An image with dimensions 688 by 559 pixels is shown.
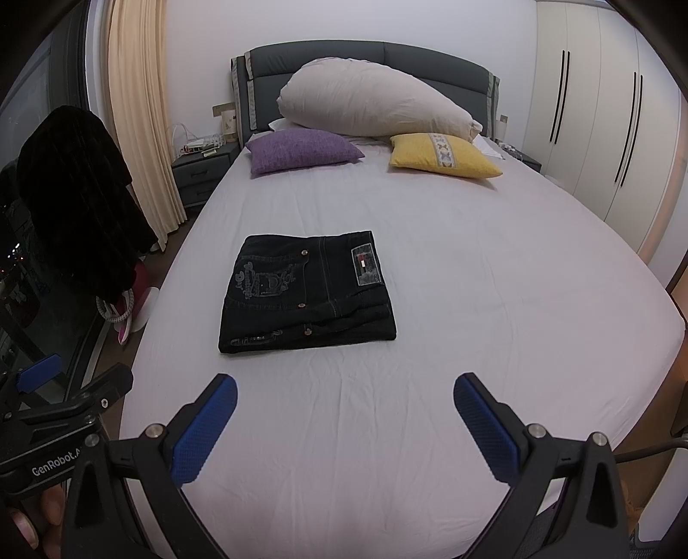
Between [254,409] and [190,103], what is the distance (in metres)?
2.157

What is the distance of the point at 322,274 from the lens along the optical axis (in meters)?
0.374

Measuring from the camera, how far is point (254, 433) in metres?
0.252

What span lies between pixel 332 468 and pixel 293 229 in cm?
47.7

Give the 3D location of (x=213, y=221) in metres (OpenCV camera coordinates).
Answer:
(-0.338, -0.185, 0.612)

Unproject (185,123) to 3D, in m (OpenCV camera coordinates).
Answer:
(-1.220, -1.312, 1.443)

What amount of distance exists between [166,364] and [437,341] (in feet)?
1.316

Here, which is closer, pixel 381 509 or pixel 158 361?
pixel 381 509

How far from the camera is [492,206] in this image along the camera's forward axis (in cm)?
69.6

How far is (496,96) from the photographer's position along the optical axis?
1.362 meters

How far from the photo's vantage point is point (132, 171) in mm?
1151

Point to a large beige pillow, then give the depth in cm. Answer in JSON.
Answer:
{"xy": [374, 103], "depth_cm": 102.3}

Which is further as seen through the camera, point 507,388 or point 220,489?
point 507,388

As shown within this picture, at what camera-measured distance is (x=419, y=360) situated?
1.094 feet

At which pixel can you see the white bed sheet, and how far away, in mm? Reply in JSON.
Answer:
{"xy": [495, 280], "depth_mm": 455}

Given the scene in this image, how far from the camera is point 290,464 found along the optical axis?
23.3 cm

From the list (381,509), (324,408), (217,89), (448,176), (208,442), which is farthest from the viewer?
(217,89)

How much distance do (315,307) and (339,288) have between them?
0.148 feet

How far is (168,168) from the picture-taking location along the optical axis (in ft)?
4.790
